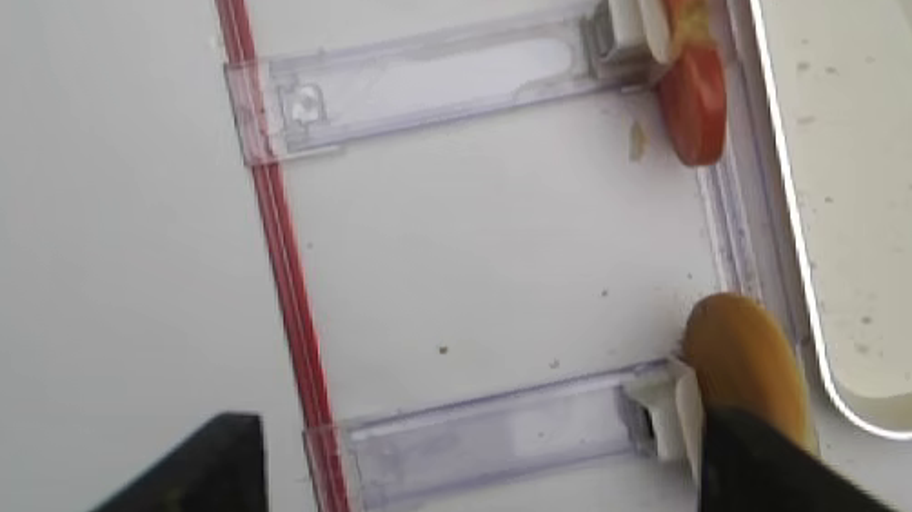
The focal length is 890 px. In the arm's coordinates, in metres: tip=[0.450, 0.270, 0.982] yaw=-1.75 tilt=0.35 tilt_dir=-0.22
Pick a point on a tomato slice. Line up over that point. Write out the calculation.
Tomato slice: at (691, 91)
Going straight down, the gripper lands at: (467, 326)
Gap right in the picture ≈ 0.070 m
Gap up in the picture ≈ 0.080 m
Picture right, in the arm's axes = (cos(yaw), sin(yaw)) = (cos(-1.75), sin(-1.75)) = (-0.178, -0.984)
Picture up, in the arm's axes = (-sin(yaw), cos(yaw)) = (0.984, -0.178)
Move = gap right × picture right + gap up × picture up = 0.070 × (-0.178, -0.984) + 0.080 × (0.984, -0.178) = (0.066, -0.083) m
New position = tip + move = (0.450, 0.270) + (0.066, -0.083) = (0.516, 0.187) m
Distance to move = √(0.066² + (-0.083)²) = 0.106 m
Lined up to begin with (within 0.02 m)? 0.106 ≥ 0.02, so no
